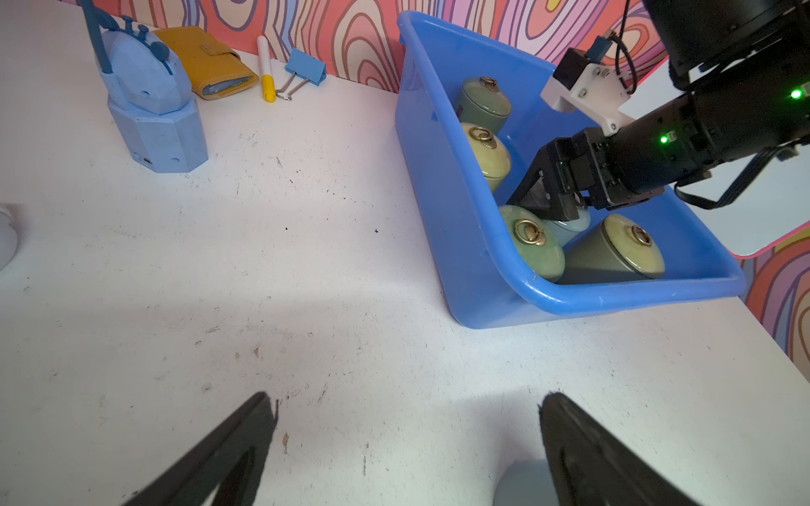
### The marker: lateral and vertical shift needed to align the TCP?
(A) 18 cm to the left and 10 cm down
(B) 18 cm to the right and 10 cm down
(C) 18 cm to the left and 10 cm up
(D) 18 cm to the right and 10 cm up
C

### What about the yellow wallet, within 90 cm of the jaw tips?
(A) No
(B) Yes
B

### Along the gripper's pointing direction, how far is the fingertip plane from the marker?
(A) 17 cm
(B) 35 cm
B

